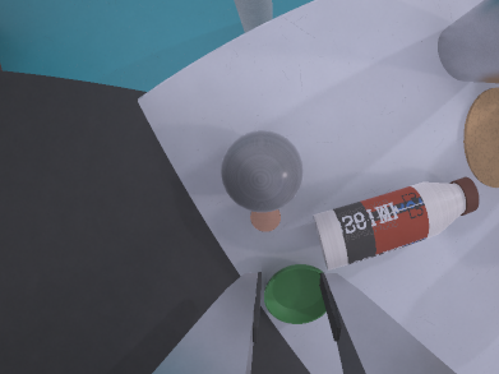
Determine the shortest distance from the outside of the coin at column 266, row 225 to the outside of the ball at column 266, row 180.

around 12 mm

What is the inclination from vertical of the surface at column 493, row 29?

around 6°

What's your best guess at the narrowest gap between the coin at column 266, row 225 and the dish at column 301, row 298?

around 32 mm

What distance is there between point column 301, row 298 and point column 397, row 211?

around 116 mm

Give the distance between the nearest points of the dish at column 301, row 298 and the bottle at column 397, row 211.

around 8 mm

